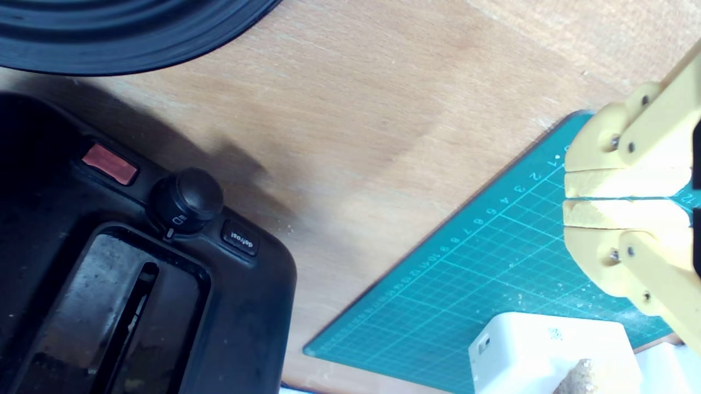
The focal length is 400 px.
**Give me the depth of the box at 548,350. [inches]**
15.1 in

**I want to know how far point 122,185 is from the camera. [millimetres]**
218 mm

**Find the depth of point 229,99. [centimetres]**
24.9 cm

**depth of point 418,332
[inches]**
18.1 in

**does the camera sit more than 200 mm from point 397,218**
yes

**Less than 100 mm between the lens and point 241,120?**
no

